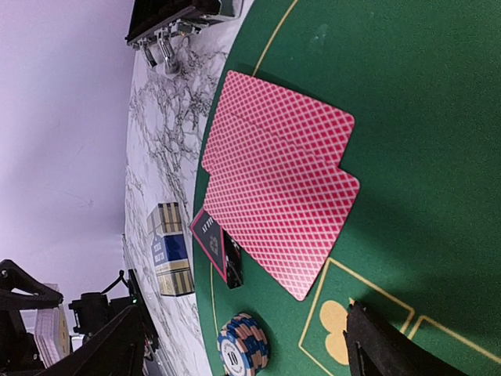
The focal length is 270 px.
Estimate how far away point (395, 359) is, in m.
0.06
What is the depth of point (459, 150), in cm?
6.0
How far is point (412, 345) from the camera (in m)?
0.06
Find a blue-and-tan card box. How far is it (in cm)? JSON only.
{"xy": [166, 236], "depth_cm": 24.2}
